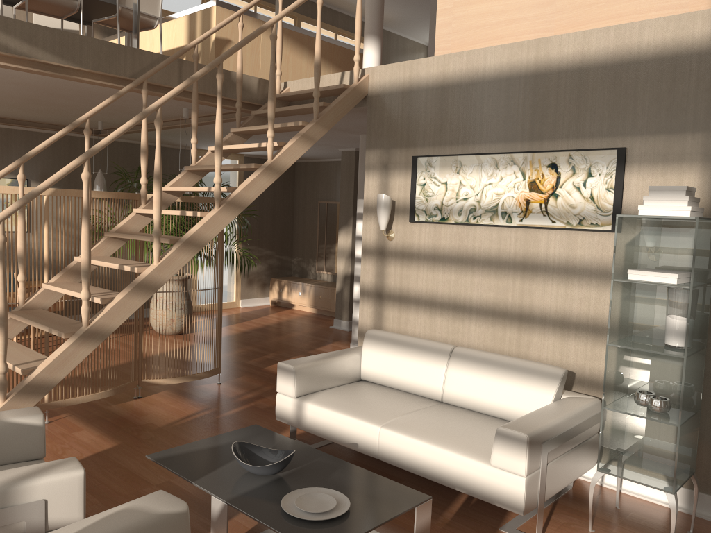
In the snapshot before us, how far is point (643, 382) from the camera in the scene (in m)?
3.26

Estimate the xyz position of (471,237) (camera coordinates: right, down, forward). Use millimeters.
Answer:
(800, -204, 4261)

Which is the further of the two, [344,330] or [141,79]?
[344,330]

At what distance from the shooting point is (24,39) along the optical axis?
13.0 feet

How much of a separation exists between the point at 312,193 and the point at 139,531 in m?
8.47

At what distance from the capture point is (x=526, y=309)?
4.00 m

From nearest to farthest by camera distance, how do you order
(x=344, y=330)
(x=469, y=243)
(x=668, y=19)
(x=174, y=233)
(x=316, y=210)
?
(x=668, y=19) → (x=469, y=243) → (x=174, y=233) → (x=344, y=330) → (x=316, y=210)

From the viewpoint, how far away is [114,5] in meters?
5.68

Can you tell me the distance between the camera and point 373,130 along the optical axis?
4823mm

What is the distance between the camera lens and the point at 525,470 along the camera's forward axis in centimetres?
283

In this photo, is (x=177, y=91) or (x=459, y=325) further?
(x=459, y=325)

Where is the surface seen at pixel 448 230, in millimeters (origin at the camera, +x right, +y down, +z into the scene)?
(660, -255, 4384)

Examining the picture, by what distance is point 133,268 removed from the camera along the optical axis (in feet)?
11.9

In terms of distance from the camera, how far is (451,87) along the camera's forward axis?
4.32 m

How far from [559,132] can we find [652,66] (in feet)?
2.01

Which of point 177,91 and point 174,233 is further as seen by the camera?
point 174,233

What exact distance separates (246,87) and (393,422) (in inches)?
127

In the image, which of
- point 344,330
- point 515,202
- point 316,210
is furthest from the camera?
point 316,210

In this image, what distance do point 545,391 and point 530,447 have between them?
0.66 metres

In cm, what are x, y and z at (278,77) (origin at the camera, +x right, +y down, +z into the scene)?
(-67, -165, 538)

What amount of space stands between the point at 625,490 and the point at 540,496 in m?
0.96

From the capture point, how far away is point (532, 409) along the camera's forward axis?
11.3 feet

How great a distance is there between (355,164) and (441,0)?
3.57 m
